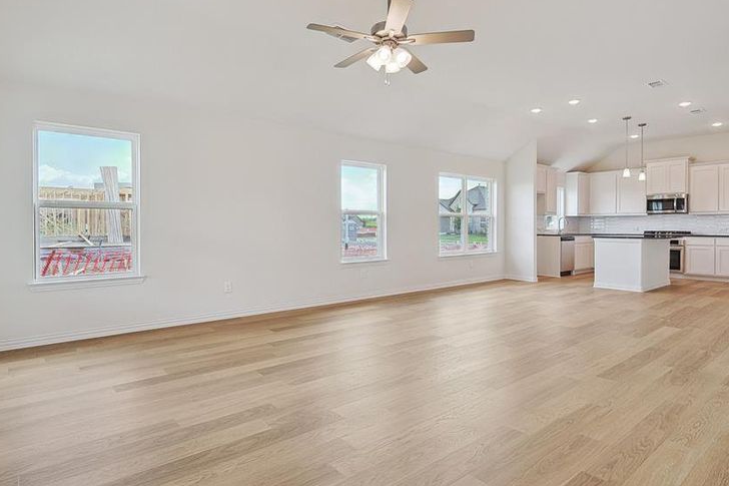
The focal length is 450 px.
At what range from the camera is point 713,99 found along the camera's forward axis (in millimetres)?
6529

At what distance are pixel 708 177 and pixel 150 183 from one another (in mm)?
9926

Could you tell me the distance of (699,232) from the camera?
9382 mm

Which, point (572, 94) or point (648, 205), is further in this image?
point (648, 205)

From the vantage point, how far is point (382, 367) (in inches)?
144

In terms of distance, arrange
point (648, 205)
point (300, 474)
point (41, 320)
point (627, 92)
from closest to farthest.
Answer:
point (300, 474), point (41, 320), point (627, 92), point (648, 205)

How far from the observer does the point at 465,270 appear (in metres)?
8.43

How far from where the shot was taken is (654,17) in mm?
3840

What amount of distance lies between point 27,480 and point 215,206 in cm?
355

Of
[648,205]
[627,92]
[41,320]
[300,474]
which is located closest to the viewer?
[300,474]

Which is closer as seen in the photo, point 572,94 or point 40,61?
point 40,61

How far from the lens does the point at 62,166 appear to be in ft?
14.6

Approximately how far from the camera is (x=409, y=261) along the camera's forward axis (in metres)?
7.50

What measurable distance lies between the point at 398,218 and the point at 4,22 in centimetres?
527

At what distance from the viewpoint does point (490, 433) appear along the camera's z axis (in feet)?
8.24

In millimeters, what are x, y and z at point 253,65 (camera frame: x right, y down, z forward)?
(-1152, -1848, 4605)

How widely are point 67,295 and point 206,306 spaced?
1406mm

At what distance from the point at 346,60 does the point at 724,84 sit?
216 inches

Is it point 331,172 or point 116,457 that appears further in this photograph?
point 331,172

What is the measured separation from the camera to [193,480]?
2.07 meters

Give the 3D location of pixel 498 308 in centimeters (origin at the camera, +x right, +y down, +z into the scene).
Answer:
(179, 87, 607)

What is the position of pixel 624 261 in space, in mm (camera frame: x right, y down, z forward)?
(4354, 293, 7563)

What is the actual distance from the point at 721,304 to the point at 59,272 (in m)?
8.15
